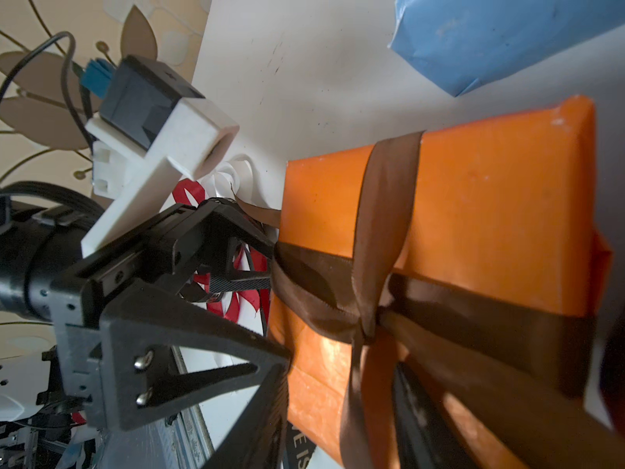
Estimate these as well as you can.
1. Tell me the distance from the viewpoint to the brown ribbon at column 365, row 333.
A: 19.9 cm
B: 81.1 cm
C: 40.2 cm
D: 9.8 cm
D: 9.8 cm
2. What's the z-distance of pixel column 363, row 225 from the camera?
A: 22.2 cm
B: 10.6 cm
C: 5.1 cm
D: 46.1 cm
B: 10.6 cm
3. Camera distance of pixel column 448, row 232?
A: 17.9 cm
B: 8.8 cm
B: 8.8 cm
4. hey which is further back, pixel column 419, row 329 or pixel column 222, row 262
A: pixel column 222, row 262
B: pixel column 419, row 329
A: pixel column 222, row 262
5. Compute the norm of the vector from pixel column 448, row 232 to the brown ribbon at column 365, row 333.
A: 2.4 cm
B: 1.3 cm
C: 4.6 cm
C: 4.6 cm
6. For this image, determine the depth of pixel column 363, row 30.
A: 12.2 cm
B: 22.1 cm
B: 22.1 cm
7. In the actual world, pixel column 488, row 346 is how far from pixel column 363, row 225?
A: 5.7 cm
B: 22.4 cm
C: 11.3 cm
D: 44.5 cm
A: 5.7 cm
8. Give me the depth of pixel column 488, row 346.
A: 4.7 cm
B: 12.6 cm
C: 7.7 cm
C: 7.7 cm
